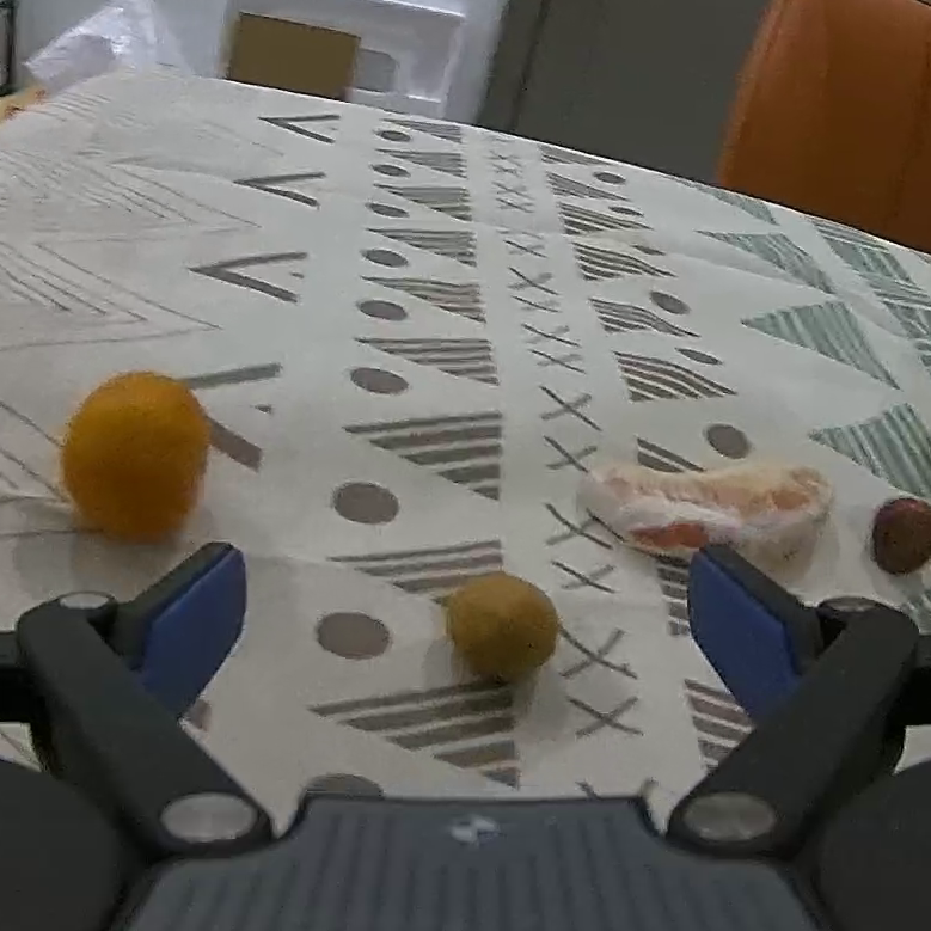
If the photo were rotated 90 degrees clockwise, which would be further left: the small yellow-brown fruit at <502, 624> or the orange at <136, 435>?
The small yellow-brown fruit.

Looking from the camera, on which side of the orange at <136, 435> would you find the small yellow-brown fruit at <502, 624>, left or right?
Right.

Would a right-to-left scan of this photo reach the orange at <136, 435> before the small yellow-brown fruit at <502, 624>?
No.

